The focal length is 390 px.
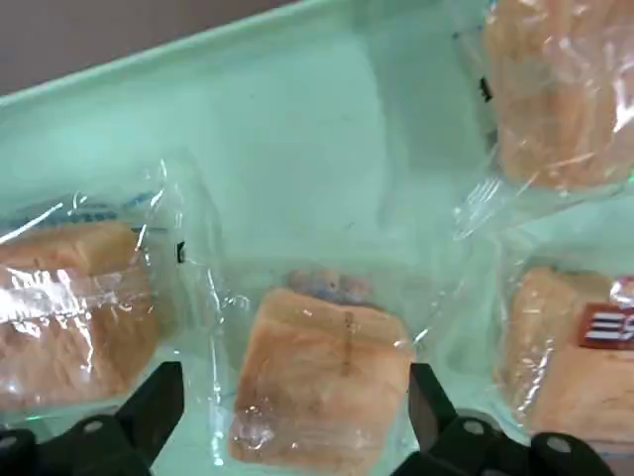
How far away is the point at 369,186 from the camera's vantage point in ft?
0.59

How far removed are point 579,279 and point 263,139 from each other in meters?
0.15

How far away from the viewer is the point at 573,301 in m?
0.15

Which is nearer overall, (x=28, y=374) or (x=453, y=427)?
(x=453, y=427)

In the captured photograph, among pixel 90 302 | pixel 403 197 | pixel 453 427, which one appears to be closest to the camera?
pixel 453 427

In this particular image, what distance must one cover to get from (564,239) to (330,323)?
125mm

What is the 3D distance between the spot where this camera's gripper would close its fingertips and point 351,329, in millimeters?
27

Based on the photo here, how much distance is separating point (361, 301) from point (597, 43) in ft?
0.45

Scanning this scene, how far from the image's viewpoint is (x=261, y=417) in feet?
0.53

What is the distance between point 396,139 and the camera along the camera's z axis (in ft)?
0.57

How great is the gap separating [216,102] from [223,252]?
69 millimetres

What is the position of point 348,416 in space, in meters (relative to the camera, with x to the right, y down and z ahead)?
(0.012, 0.071, 0.158)

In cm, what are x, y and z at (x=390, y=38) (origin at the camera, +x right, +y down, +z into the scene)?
(3.0, -8.6, 16.1)

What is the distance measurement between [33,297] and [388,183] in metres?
0.16

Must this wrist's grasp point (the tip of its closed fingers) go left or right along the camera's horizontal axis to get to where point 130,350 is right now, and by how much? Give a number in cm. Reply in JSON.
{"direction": "left", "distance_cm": 7.7}

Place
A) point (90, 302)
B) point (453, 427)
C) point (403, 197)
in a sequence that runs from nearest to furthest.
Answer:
point (453, 427) → point (90, 302) → point (403, 197)

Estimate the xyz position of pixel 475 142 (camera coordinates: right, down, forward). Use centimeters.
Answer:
(7.2, -4.6, 17.5)

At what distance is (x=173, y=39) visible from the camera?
0.16 meters

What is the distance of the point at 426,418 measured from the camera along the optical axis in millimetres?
114

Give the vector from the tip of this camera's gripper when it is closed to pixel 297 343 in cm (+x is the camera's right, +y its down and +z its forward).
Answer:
(0.0, -0.9, 0.2)

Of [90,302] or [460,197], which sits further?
[460,197]

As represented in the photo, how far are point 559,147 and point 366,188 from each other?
78mm

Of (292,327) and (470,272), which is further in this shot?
(470,272)

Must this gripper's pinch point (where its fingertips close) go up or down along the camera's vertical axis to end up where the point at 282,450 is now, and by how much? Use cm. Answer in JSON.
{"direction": "down", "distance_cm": 3.8}

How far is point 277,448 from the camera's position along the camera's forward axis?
0.534ft

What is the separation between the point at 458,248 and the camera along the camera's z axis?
0.19m

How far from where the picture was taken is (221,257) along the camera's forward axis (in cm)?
18.9
